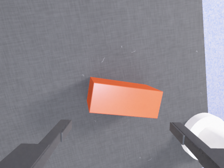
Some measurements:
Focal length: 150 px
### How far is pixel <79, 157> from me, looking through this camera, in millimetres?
259

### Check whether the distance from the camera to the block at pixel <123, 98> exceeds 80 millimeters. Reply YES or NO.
YES.

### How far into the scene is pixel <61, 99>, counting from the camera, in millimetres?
236

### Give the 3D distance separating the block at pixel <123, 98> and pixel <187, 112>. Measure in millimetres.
162

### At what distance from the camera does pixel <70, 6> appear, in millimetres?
217

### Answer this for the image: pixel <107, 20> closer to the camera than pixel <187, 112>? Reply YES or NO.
YES.

